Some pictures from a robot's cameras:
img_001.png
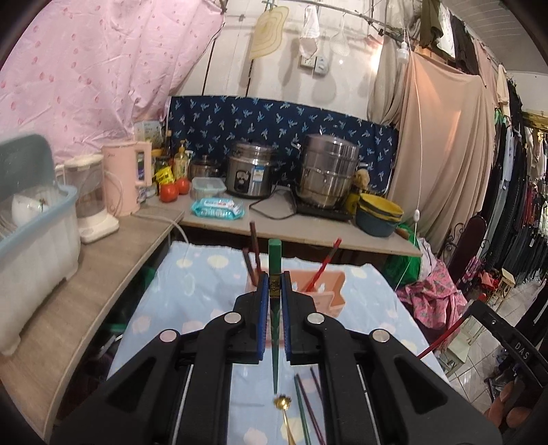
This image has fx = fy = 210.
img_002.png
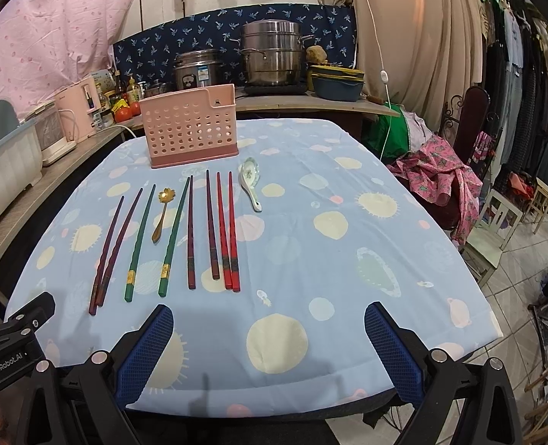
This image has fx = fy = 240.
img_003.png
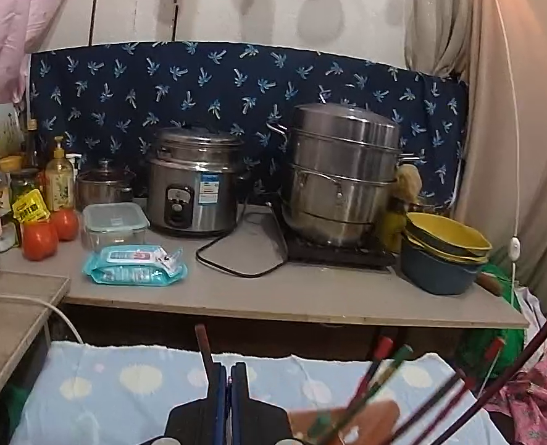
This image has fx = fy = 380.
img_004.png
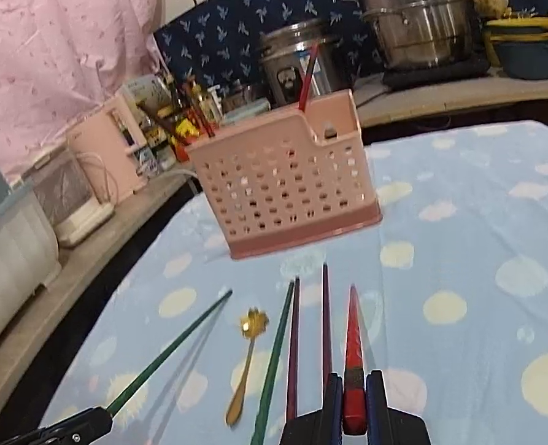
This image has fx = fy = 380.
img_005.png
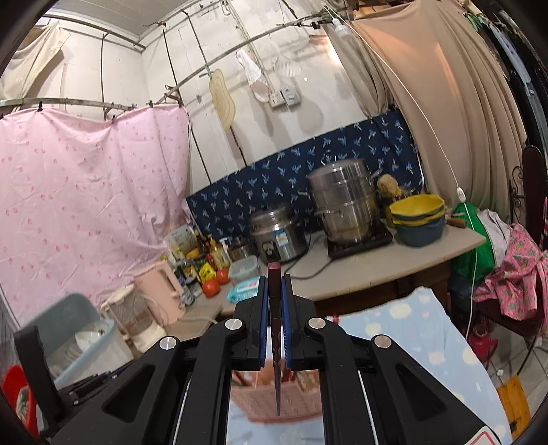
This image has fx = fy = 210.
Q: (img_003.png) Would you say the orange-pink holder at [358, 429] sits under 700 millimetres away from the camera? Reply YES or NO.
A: YES.
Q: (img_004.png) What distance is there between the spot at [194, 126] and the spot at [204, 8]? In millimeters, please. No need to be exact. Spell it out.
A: Four hundred ninety-six millimetres.
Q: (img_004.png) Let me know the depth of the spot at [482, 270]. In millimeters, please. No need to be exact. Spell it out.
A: Two hundred seventy-nine millimetres.
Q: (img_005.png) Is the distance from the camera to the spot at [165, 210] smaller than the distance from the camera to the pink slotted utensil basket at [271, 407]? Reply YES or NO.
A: NO.
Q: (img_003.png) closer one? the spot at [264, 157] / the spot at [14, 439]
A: The spot at [14, 439].
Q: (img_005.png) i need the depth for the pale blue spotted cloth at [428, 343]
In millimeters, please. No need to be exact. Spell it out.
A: Three hundred twenty-eight millimetres.
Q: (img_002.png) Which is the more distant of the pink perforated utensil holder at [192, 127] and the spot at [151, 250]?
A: The pink perforated utensil holder at [192, 127].
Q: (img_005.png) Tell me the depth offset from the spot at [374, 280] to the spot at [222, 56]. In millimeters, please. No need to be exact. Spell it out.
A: Three hundred nine millimetres.
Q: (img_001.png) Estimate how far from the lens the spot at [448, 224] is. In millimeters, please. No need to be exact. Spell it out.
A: One thousand sixty-nine millimetres.
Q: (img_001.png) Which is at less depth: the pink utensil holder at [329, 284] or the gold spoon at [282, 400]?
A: The gold spoon.
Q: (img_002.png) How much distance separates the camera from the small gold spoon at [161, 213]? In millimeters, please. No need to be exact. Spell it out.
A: Three hundred twenty millimetres.
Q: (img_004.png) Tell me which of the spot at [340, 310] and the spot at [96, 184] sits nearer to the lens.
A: The spot at [340, 310].
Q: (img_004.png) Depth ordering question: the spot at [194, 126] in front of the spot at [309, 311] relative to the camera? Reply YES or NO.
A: NO.
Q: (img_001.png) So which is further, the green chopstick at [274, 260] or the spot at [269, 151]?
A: The spot at [269, 151].
